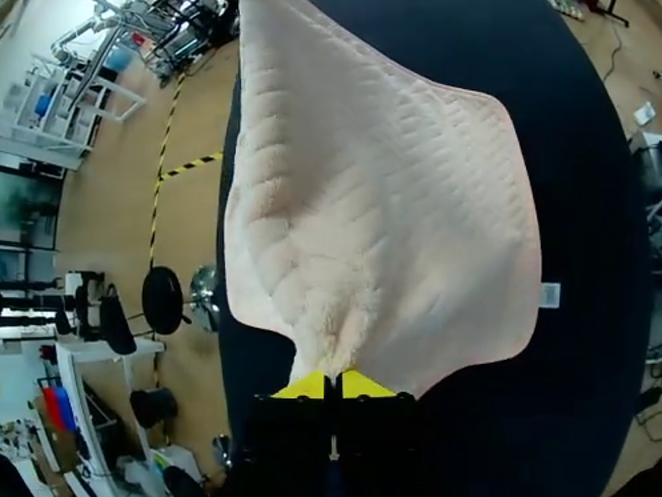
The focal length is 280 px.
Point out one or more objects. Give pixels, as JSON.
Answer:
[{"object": "towel", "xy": [385, 209]}]

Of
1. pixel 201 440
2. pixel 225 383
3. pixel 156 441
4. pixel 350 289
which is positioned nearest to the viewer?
pixel 350 289

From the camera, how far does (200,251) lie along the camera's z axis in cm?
151.4

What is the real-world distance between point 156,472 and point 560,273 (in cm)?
240.3

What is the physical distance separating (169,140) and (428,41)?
79.78 inches

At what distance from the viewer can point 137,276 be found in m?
1.772

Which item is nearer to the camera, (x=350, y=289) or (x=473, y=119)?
(x=350, y=289)

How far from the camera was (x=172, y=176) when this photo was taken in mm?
1694

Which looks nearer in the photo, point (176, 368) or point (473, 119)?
point (473, 119)

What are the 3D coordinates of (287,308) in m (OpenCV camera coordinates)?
(-0.023, 0.031, 0.142)

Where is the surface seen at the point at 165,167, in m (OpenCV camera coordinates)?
(-1.196, -0.603, 1.742)

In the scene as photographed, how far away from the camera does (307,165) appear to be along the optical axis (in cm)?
15.9

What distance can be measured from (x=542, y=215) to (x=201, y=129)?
191.6 cm

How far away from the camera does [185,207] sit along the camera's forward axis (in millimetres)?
1601

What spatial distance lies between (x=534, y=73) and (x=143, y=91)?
324.8 cm

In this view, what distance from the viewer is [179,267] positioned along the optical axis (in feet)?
5.185

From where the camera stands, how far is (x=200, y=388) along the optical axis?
1452 millimetres

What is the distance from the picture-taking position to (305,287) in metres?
0.143
